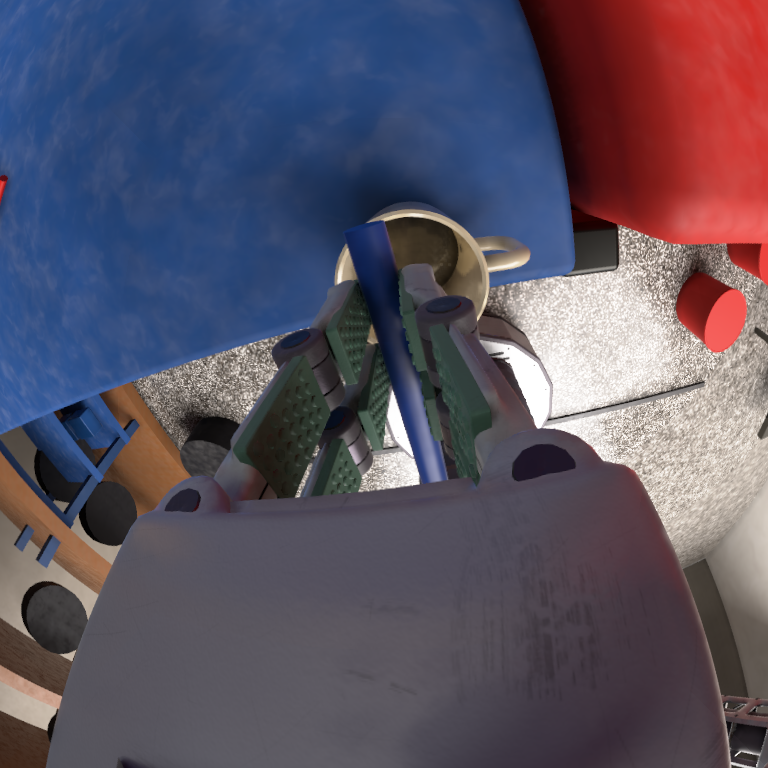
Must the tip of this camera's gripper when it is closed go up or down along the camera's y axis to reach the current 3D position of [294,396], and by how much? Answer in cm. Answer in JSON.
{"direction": "down", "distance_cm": 1.7}

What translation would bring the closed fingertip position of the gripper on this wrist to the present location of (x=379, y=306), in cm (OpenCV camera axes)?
(-0.5, -1.6, -0.3)

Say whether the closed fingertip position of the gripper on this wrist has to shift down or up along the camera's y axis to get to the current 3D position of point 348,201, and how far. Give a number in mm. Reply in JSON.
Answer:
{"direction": "up", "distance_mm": 133}

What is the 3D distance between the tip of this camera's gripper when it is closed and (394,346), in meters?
0.007

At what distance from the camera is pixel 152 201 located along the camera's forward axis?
0.240 m

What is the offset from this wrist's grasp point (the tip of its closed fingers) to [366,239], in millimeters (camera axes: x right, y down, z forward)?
(-10, -37, -17)

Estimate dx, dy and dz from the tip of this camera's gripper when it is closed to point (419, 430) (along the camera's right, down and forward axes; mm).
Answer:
(13, 36, 32)

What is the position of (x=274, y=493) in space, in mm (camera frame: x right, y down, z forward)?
(-23, 23, 66)

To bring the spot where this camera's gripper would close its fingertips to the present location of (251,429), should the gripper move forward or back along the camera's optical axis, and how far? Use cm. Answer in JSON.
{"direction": "back", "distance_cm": 6.5}

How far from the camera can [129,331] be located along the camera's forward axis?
32.5 cm

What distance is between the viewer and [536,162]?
0.211 metres

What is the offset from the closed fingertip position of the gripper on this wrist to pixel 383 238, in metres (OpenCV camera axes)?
(-0.004, -0.038, -0.015)

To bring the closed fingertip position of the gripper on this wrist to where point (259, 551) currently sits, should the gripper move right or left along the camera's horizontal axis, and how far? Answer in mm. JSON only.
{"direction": "left", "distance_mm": 19}

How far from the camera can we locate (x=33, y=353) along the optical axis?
35.6 cm

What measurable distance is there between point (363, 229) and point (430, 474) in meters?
0.128

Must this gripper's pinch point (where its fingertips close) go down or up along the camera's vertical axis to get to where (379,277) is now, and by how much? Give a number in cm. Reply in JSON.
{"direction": "up", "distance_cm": 2.5}

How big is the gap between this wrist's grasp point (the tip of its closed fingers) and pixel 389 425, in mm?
1050

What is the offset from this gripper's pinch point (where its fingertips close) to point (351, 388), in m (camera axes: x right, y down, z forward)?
(-0.015, 0.015, -0.007)
